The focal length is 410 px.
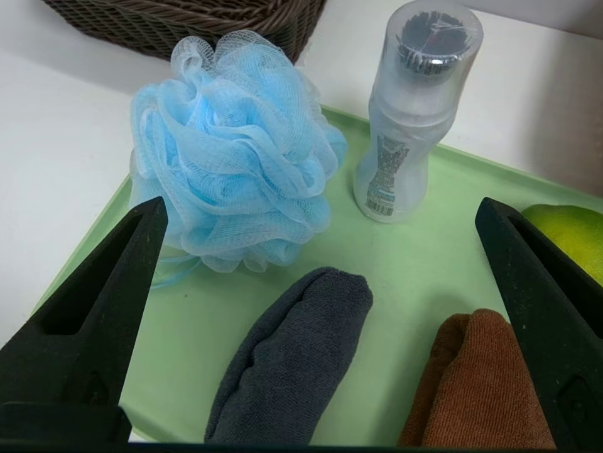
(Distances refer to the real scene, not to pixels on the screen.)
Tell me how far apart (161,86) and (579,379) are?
219 millimetres

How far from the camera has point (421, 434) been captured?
0.699 feet

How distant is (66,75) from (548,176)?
1.409 ft

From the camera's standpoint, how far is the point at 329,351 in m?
0.222

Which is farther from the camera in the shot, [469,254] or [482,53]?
[482,53]

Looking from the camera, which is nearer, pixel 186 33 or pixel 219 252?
pixel 219 252

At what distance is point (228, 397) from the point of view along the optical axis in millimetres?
227

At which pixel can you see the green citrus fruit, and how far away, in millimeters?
(602, 252), 220 millimeters

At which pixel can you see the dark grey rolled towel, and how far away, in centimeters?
(294, 353), 21.8 centimeters

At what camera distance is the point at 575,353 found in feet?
0.267

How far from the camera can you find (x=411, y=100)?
0.180m

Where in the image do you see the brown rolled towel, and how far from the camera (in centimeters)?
[475, 384], 20.5 centimeters

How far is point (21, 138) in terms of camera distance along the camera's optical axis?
353 mm

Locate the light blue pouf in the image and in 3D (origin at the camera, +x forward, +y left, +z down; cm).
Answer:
(238,157), at (20.6, 3.2, -3.5)

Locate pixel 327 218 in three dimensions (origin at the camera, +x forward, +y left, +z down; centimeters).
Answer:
(25.1, -1.5, -0.5)

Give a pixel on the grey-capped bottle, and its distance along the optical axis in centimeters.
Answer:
(413,113), 18.5 centimeters

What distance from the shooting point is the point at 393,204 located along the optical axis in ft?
0.878

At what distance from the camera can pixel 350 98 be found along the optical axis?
0.352m

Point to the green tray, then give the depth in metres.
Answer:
[432,263], 0.292 metres

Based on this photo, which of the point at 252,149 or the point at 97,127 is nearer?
the point at 252,149

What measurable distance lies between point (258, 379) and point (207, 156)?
0.119 meters

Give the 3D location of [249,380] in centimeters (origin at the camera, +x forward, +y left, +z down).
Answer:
(21.8, 2.8, 8.3)

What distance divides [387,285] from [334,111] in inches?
5.79
